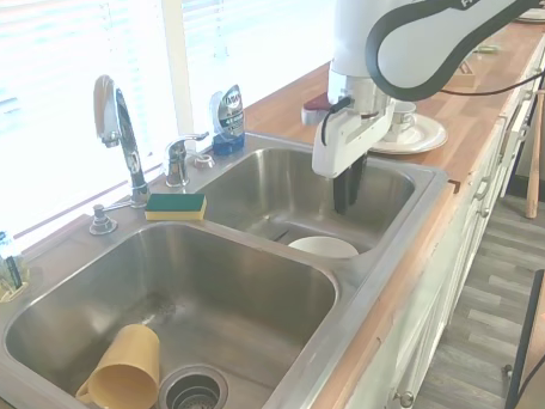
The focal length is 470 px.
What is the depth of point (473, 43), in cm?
47.2
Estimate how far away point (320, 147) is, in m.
0.63
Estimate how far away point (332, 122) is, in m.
0.62
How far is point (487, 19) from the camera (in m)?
0.46
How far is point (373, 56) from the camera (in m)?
0.52
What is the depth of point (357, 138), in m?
0.67
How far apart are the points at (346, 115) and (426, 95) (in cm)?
13.4
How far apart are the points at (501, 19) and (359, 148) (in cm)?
26.5
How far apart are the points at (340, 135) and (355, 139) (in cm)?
5.7
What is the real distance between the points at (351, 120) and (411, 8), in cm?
17.4
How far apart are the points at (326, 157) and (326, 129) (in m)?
0.04
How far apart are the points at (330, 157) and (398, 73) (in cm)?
15.4
